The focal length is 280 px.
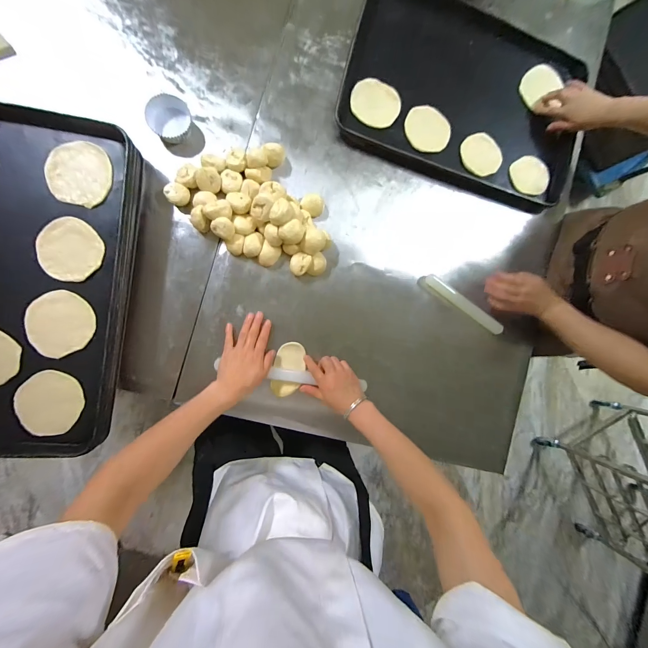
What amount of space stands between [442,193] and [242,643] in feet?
2.614

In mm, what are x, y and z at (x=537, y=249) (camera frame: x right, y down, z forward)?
(540, -188, 704)

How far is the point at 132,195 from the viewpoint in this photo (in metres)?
0.517

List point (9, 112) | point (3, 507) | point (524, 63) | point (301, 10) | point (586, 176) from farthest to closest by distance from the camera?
1. point (586, 176)
2. point (3, 507)
3. point (524, 63)
4. point (301, 10)
5. point (9, 112)

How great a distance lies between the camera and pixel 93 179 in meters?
0.508

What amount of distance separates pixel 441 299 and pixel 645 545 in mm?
1870

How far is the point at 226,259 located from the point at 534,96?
0.843 m

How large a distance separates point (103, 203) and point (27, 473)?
51.54 inches

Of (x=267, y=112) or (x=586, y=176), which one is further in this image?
(x=586, y=176)

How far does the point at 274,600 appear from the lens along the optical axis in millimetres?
231

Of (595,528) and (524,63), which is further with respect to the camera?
(595,528)

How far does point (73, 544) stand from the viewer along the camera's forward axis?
9.54 inches

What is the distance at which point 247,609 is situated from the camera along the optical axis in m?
0.225

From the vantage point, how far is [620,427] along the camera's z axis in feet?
4.925

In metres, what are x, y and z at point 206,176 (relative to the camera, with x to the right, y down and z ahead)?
(-0.234, -0.295, 0.558)

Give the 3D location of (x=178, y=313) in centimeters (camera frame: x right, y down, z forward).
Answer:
(-29.9, -2.1, 57.1)

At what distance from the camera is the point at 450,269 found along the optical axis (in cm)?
65.7

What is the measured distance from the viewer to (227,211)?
556 mm

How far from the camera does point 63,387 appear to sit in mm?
493

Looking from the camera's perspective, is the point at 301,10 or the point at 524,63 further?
the point at 524,63

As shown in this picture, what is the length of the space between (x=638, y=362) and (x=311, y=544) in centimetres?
60.8

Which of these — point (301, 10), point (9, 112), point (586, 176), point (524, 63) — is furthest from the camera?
point (586, 176)

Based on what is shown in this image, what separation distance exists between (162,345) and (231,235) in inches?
10.35
